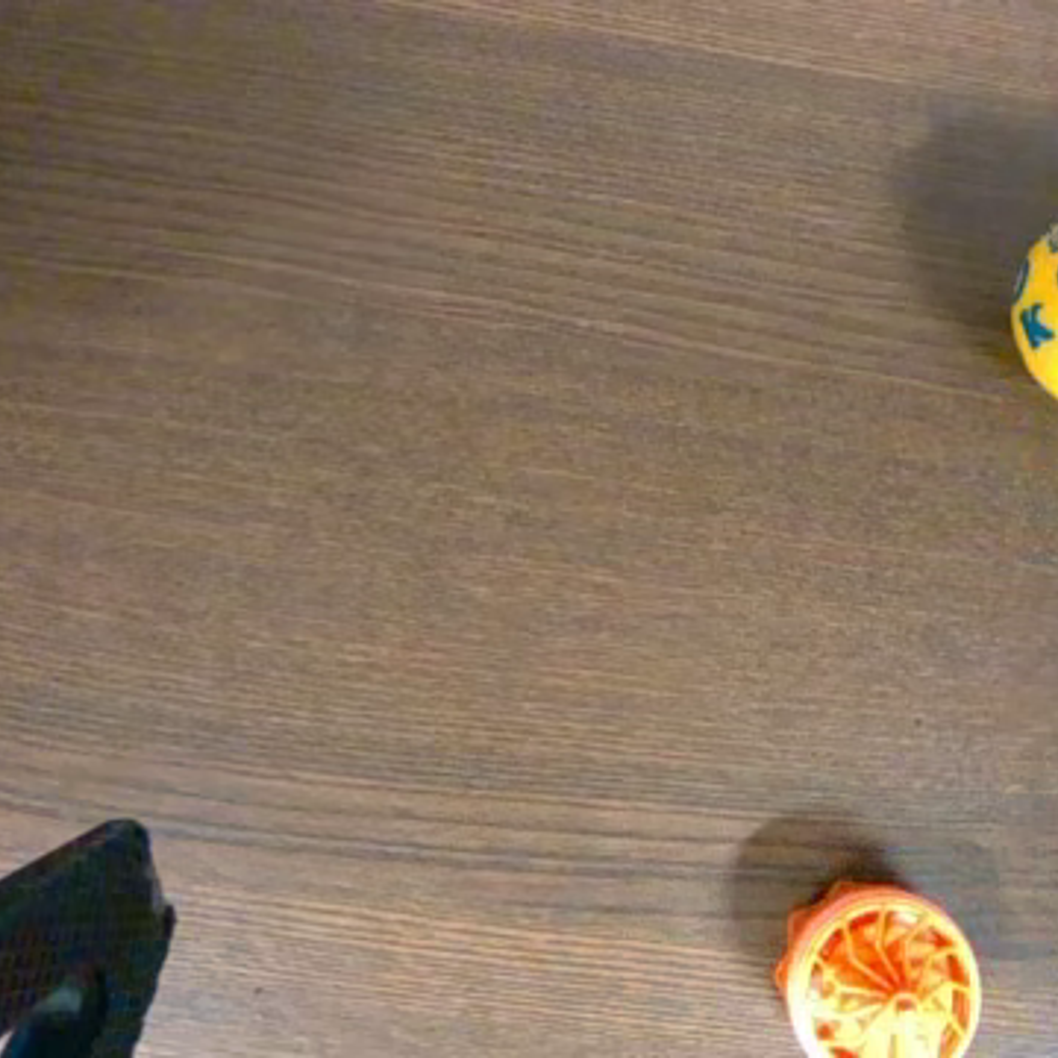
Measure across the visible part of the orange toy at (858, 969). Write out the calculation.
True size ≈ 5.2 cm
Edges: (777, 969), (977, 969)
Apparent size = 977 - 777 = 200 px
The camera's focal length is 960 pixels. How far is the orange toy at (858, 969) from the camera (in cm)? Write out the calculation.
Distance from the camera = focal length * true size / apparent size = 960 * 5.2 / 200 = 25.0 cm
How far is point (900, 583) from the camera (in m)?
0.29
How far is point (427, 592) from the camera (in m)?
0.28
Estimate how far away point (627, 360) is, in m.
0.30
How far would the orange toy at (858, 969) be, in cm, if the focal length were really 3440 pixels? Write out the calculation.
Distance from the camera = focal length * true size / apparent size = 3440 * 5.2 / 200 = 89.4 cm
